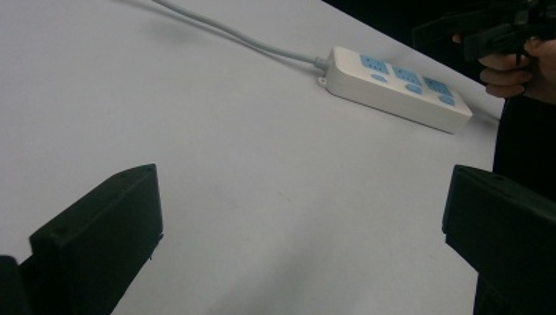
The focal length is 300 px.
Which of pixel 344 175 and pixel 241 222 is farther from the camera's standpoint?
pixel 344 175

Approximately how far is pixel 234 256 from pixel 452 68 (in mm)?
601

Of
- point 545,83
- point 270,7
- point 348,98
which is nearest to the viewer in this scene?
point 348,98

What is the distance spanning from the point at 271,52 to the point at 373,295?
27.3 centimetres

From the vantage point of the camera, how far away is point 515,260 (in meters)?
0.070

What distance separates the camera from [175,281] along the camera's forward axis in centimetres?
14.3

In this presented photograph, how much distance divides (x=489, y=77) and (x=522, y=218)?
0.382 meters

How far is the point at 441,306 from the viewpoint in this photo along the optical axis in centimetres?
17.9

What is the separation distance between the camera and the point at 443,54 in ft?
1.891

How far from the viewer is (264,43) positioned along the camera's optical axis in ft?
1.182

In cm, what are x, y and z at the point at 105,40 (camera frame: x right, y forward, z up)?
(-15.5, 26.3, 10.5)

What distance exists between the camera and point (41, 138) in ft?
0.571

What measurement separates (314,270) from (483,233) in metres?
0.107

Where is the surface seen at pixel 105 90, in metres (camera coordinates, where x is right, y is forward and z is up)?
(-0.129, 0.220, 0.050)

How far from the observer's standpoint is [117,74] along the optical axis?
9.28 inches

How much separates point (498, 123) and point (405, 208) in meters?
0.304

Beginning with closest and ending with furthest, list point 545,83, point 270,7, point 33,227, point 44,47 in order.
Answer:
point 33,227, point 44,47, point 545,83, point 270,7

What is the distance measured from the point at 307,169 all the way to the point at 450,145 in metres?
0.197

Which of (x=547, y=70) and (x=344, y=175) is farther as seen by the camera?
(x=547, y=70)

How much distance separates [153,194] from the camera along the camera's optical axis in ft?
0.264

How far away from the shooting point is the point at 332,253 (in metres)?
0.181

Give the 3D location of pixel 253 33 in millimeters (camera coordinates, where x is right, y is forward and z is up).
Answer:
(-30, 369, 154)

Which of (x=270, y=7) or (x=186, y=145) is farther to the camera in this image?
(x=270, y=7)
